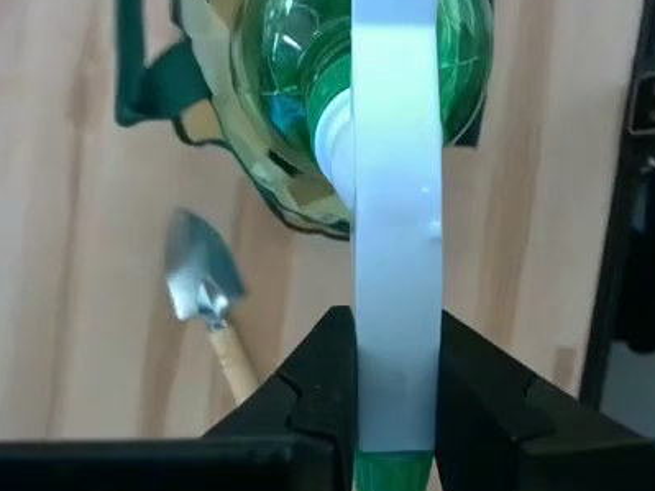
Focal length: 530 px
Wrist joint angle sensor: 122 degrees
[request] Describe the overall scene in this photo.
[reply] A wrist camera looks down at a pale wood-grain surface, with black gripper jaws around a long white item with a green end. A small hand trowel lies to the left, and above it is a khaki bag with dark green trim holding a see-through green container. Dark equipment is partly visible along the right edge.
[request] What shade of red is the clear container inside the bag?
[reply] It's green, not red.
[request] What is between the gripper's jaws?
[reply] A long, flat white object with a green end is between the jaws.
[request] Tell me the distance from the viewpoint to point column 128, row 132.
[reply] approx. 34.3 cm
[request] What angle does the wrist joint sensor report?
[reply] The wrist joint sensor reports 122 degrees.
